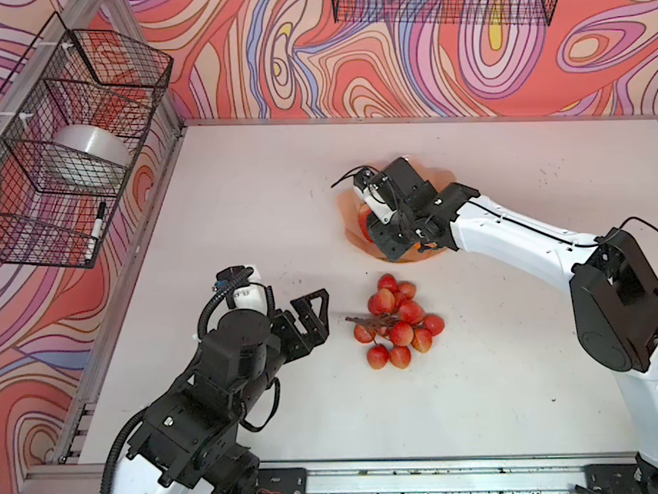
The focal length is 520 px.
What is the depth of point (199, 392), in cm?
57.2
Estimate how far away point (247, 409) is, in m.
0.589
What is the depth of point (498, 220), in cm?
63.4
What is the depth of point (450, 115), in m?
1.276
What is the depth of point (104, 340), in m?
0.948
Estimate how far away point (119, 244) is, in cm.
104.6
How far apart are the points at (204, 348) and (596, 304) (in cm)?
40.5
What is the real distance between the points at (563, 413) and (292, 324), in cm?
46.4
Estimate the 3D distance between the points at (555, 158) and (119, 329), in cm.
92.2
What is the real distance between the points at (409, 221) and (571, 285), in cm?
28.4
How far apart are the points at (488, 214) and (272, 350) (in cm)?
31.7
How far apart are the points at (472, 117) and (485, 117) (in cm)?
3.3
